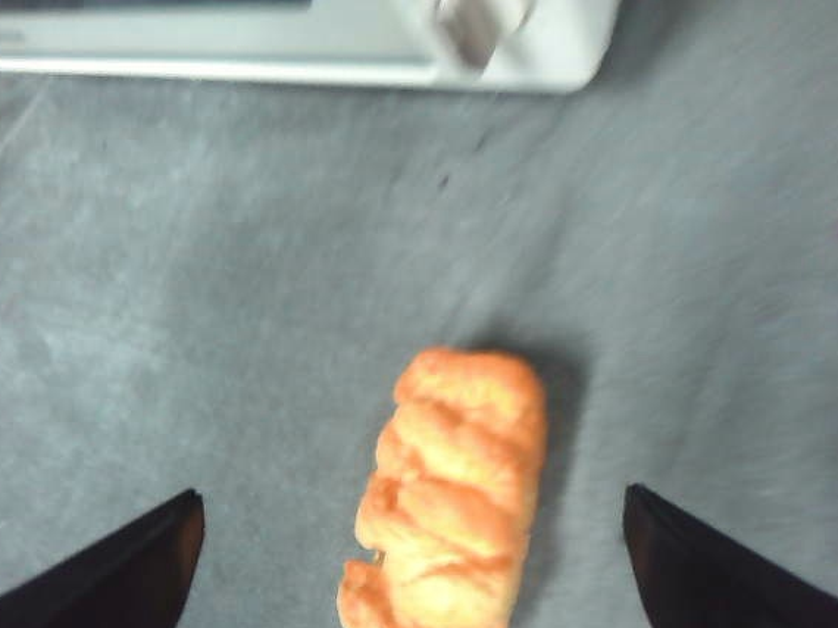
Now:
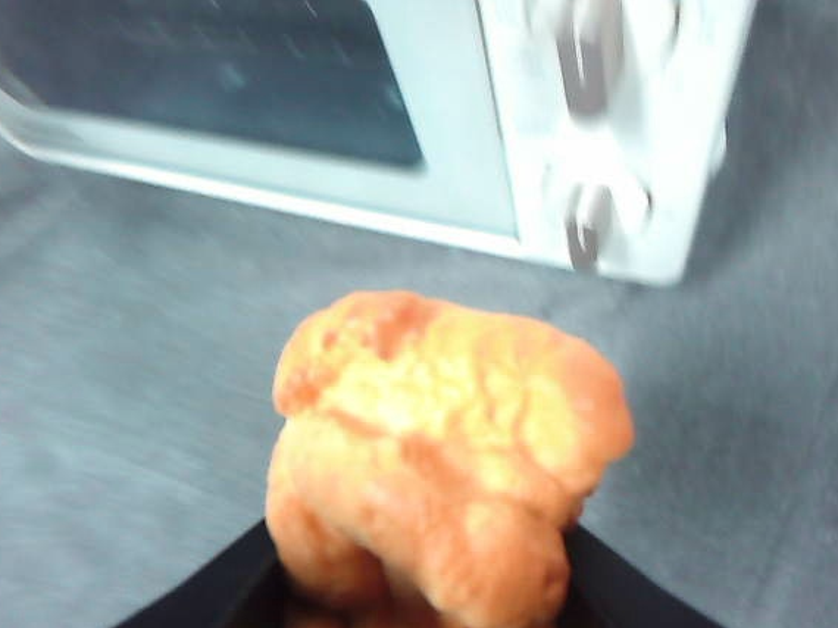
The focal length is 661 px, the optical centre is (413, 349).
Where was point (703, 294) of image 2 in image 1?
[642, 97]
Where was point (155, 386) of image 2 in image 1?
[124, 269]
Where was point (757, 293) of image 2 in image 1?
[699, 86]
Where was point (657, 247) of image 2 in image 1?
[556, 34]
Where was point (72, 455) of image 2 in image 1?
[59, 340]
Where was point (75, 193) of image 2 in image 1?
[45, 99]
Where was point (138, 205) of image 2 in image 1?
[99, 100]
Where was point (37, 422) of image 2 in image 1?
[29, 315]
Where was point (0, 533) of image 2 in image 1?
[6, 415]
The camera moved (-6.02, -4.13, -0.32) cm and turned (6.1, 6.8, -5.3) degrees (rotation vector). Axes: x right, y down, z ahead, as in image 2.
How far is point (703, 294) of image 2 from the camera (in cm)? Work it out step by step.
In image 1: (642, 97)
Lens distortion: small
Corrected for the turn = (642, 97) rotated by (-6.1, -6.8, 5.3) degrees = (569, 199)
Parallax in x = 569 - 703 = -134 px
Pixels from centre = 569 - 413 = 156 px
Depth = (focal length * move right - pixels from centre * move ahead) / parallax = (661 * (-6.02) - 156 * (-0.32)) / (-134) = (-3979.22 - (-49.92)) / (-134) = -3929.3 / (-134) = 29.3 cm
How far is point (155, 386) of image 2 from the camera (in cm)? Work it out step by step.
In image 1: (124, 269)
Lens distortion: small
Corrected for the turn = (124, 269) rotated by (-6.1, -6.8, 5.3) degrees = (34, 306)
Parallax in x = 34 - 155 = -121 px
Pixels from centre = 34 - 413 = -379 px
Depth = (focal length * move right - pixels from centre * move ahead) / parallax = (661 * (-6.02) - (-379) * (-0.32)) / (-121) = (-3979.22 - 121.28) / (-121) = -4100.5 / (-121) = 33.9 cm
